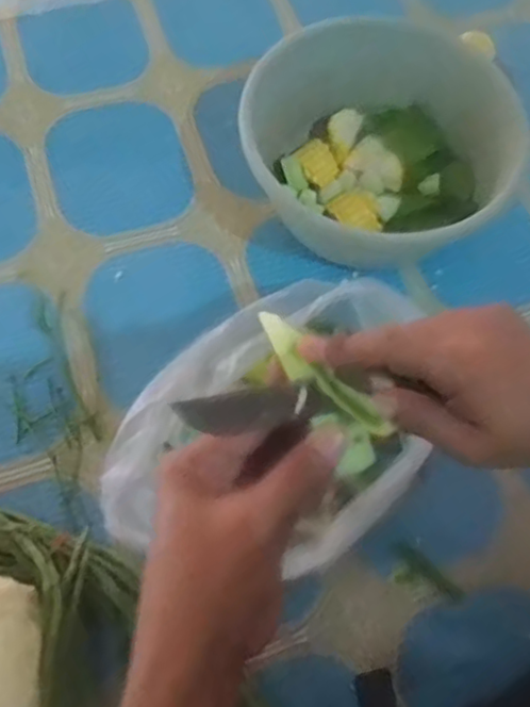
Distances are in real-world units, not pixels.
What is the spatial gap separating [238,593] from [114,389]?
0.34 metres

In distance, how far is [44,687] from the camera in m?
0.47

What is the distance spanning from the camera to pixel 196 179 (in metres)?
0.68

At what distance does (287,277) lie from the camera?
0.63 m

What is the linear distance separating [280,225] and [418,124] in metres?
0.18

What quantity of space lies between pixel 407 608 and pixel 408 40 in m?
0.50

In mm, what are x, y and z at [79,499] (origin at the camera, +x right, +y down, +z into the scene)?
(-144, 111, 559)

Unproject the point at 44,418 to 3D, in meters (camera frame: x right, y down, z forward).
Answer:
(-0.181, 0.051, 0.585)

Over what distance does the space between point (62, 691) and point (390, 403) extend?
31.2 centimetres

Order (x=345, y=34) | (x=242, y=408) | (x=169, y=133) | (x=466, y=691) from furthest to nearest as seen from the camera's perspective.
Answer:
1. (x=169, y=133)
2. (x=345, y=34)
3. (x=466, y=691)
4. (x=242, y=408)

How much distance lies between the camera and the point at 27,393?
595mm

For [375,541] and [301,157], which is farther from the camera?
[301,157]

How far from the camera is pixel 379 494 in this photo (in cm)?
52.3

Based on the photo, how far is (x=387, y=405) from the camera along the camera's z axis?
318mm

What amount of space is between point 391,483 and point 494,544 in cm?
10.3

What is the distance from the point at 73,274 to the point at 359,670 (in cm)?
40.1

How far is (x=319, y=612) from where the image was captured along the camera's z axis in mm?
542

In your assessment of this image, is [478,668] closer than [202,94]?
Yes

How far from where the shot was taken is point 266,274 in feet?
2.08

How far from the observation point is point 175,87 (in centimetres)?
72.0

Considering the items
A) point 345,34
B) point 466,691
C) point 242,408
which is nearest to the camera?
point 242,408

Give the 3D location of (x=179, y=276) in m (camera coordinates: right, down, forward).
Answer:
(-0.080, -0.074, 0.641)

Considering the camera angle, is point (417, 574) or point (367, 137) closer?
point (417, 574)
